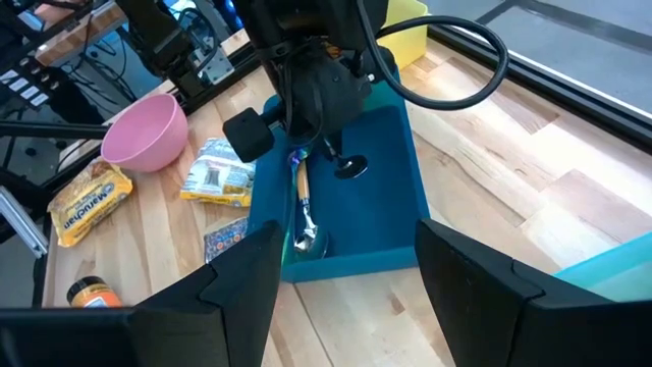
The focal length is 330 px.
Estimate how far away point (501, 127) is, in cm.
38.4
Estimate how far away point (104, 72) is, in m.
1.53
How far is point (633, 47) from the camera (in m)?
1.34
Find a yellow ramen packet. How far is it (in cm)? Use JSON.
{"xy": [100, 187], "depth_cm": 54.8}
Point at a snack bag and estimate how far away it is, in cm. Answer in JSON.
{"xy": [218, 184], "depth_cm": 44.4}
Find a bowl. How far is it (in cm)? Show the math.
Pixel: (157, 141)
Edge pixels: (118, 164), (180, 107)
Apparent span = sqrt((180 - 118)**2 + (164 - 107)**2) = 84 px
Actual span ~ 13.0 cm
Depth = focal length * actual span / apparent span = 330 * 13.0 / 84 = 51.1 cm
